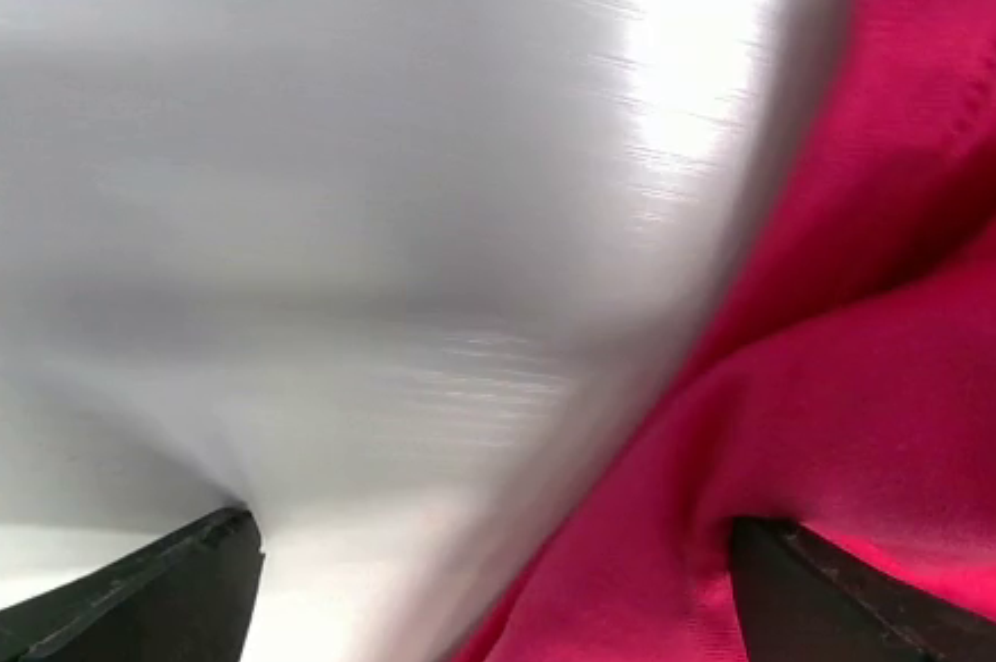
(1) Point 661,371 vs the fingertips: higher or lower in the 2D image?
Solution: In the 2D image, point 661,371 appears higher than the fingertips.
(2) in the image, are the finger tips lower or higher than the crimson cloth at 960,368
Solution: The finger tips are lower in the image.
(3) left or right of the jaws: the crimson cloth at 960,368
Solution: I'm going with right.
